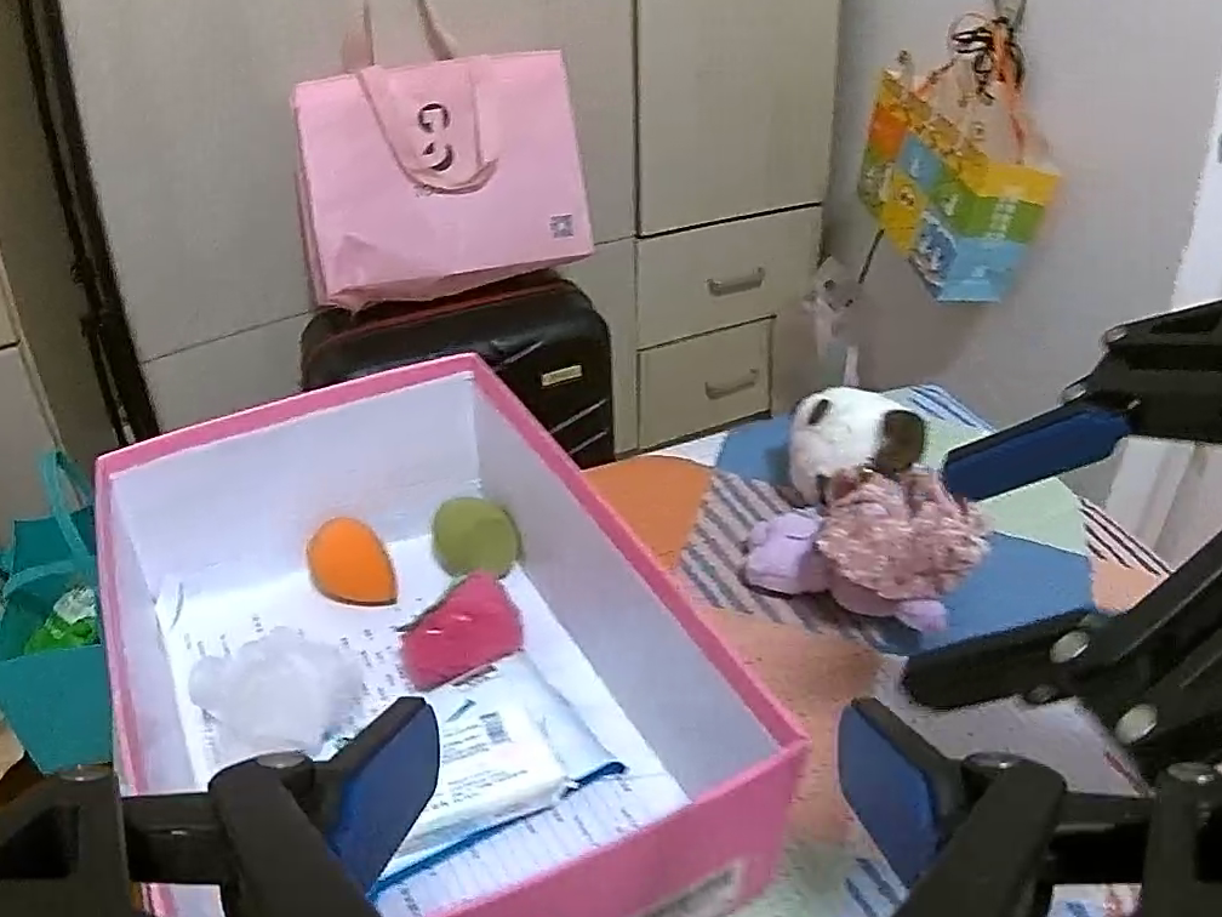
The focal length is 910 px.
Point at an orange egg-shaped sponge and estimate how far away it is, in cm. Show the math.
Position in the image: (349, 563)
Edge pixels: (340, 517), (359, 606)
Size in the image = √((359 - 340)² + (606 - 517)²) = 91 px
Actual size ≈ 4.7 cm
Depth = focal length · actual size / size in the image = 910 · 4.7 / 91 = 47.0 cm
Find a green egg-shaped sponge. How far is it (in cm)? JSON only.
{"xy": [477, 533], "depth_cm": 46.6}
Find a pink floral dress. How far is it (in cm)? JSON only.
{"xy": [874, 514], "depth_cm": 42.3}
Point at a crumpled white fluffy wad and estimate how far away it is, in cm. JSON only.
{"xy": [274, 684], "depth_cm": 39.9}
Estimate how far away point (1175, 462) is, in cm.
99.1
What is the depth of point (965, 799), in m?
0.10
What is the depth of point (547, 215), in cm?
99.8
